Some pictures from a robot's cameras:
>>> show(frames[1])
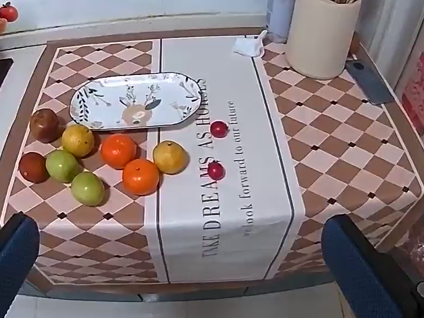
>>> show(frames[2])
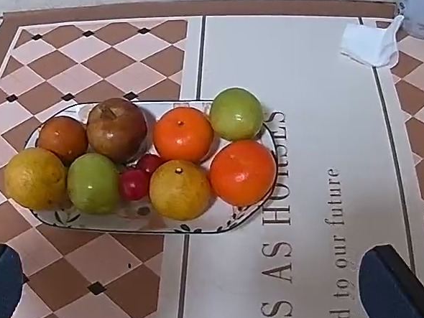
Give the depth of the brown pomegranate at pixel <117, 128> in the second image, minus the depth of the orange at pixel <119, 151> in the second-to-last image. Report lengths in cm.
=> -14.8cm.
